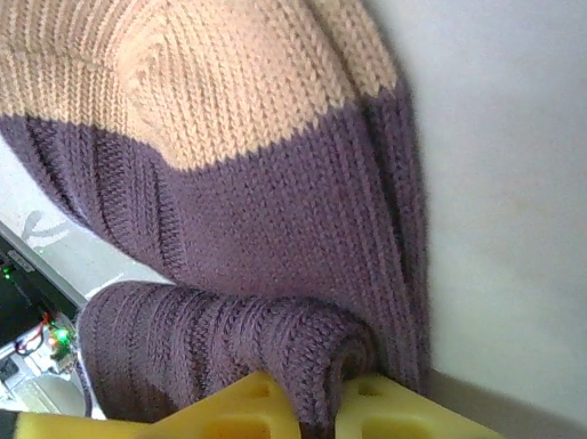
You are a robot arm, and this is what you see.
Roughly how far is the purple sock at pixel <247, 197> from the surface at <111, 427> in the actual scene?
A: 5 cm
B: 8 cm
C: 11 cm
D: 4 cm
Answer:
A
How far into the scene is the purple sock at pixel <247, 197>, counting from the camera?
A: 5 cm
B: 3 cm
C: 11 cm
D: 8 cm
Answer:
D
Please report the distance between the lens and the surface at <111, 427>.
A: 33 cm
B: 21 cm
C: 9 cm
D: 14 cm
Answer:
C
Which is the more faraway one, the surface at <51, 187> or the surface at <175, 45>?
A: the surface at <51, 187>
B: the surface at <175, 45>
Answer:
A
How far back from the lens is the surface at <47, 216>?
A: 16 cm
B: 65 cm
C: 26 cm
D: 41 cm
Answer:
C
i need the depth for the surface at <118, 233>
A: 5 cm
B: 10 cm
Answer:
B
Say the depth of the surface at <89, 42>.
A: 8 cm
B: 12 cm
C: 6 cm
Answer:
A
